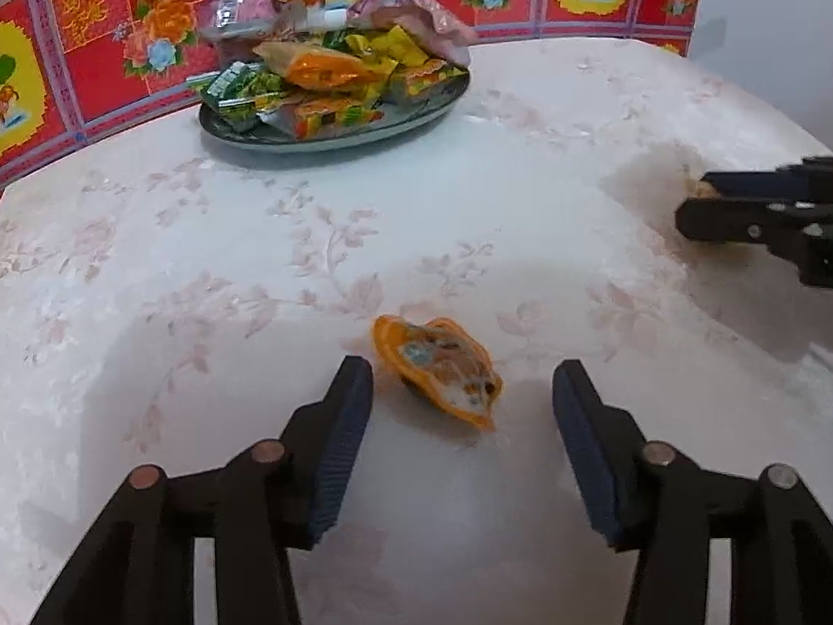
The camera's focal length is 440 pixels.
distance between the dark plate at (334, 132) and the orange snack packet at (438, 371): 5.8 in
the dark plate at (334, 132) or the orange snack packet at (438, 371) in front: The orange snack packet
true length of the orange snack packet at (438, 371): 1.6 in
